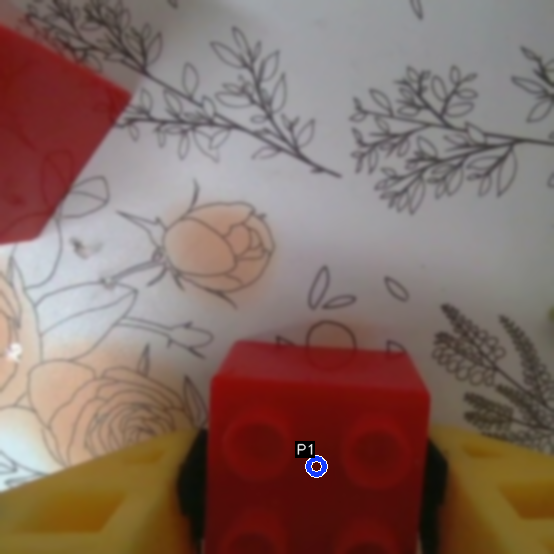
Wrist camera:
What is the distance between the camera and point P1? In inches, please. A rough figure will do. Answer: 3
